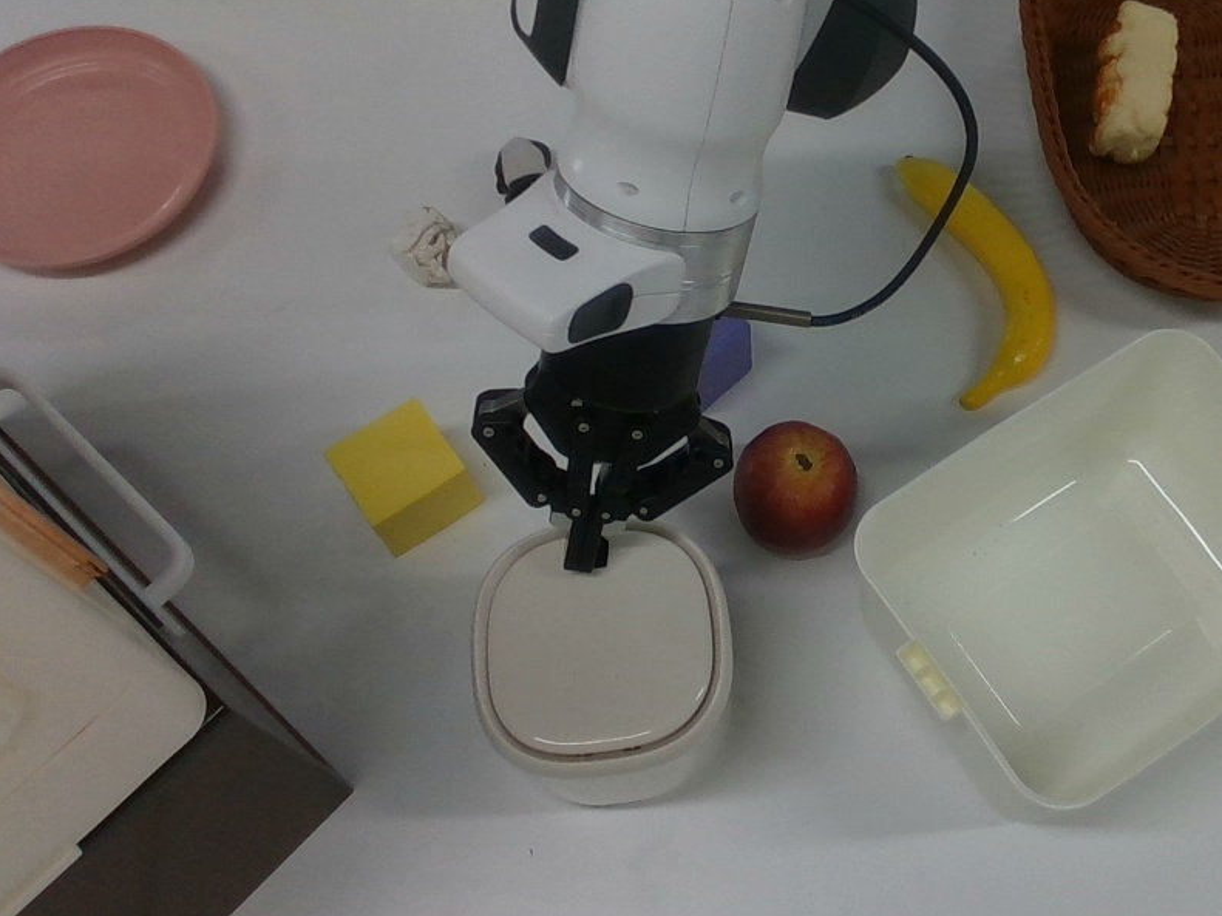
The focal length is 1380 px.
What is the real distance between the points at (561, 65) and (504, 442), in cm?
18.4
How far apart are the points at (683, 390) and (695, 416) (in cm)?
3.5
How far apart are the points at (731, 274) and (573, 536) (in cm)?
18.4
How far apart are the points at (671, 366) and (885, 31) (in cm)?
17.8
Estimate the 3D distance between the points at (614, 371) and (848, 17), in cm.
18.7
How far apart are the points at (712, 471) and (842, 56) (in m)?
0.21
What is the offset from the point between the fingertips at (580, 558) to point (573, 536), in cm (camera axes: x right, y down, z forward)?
0.1, -1.4, -2.5
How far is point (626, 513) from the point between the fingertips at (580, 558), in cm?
4.6
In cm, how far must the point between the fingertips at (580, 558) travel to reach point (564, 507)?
4.9
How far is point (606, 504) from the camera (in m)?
0.68
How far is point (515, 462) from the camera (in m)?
0.66
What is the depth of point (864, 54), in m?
0.62
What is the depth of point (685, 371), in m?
0.62
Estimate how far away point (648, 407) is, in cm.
61.7
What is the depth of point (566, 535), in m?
0.70
